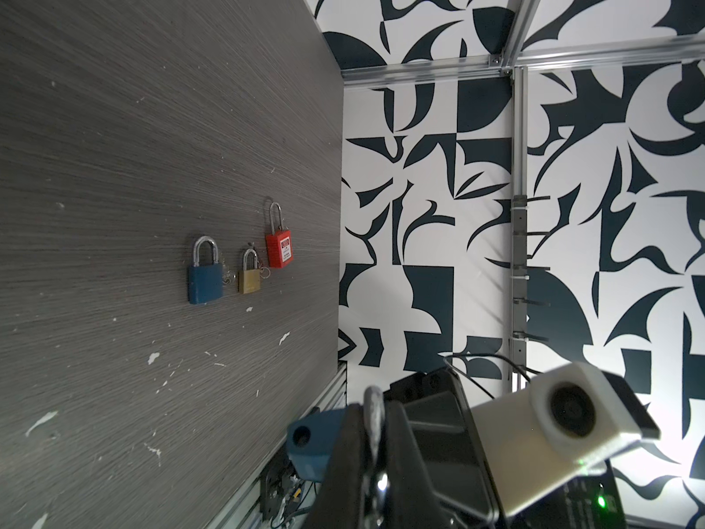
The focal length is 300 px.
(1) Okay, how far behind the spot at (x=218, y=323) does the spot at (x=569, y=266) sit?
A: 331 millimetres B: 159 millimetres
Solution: A: 331 millimetres
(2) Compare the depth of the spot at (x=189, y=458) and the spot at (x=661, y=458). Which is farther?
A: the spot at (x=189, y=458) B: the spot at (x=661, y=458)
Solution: B: the spot at (x=661, y=458)
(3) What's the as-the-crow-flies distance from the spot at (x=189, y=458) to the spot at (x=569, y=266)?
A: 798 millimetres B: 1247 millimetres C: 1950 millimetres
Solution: A: 798 millimetres
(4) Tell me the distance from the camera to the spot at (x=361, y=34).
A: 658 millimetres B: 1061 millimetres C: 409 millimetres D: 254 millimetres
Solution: A: 658 millimetres
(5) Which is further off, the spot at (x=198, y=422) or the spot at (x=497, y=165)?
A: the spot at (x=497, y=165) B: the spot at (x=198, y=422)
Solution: A: the spot at (x=497, y=165)
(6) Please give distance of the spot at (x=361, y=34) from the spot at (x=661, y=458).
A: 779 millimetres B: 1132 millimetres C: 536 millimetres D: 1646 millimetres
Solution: B: 1132 millimetres
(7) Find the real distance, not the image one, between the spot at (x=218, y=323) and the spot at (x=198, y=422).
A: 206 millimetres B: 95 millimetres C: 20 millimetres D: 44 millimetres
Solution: B: 95 millimetres
